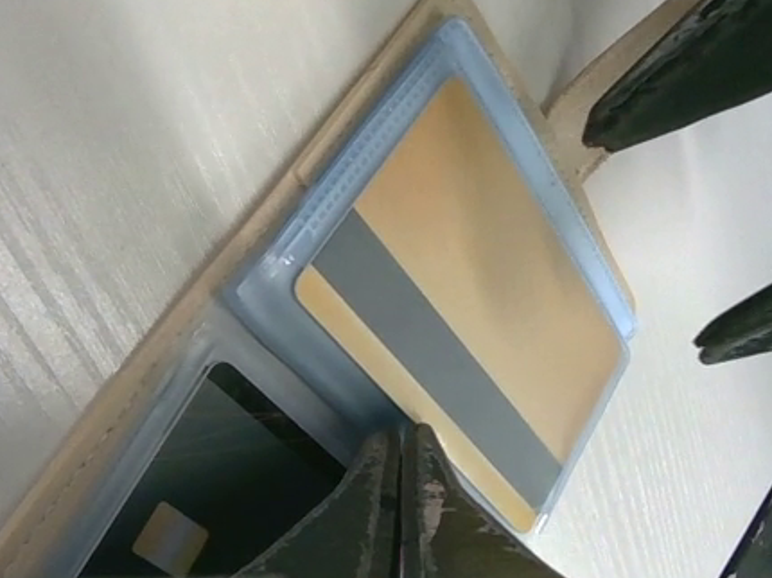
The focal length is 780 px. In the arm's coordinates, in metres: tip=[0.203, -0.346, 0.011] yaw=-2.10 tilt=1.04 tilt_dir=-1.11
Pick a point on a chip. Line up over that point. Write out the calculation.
Chip: at (171, 539)
Going straight down, the gripper lands at: (381, 438)
Error right in the image: about -0.047 m
Error up in the image: about -0.008 m
Image right, in the arm's axes = (cos(yaw), sin(yaw)) = (cos(-2.10), sin(-2.10)) = (-0.505, -0.863)
Image up, in the arm's axes = (-sin(yaw), cos(yaw)) = (0.863, -0.505)
Move = error right * image right + error up * image up = -0.047 * (-0.505, -0.863) + (-0.008) * (0.863, -0.505) = (0.017, 0.045) m
New position = tip + move = (0.203, -0.346) + (0.017, 0.045) = (0.220, -0.301) m
Distance to move = sqrt(0.017^2 + 0.045^2) = 0.048 m
Lined up to begin with (within 0.02 m)? 0.048 >= 0.02, so no
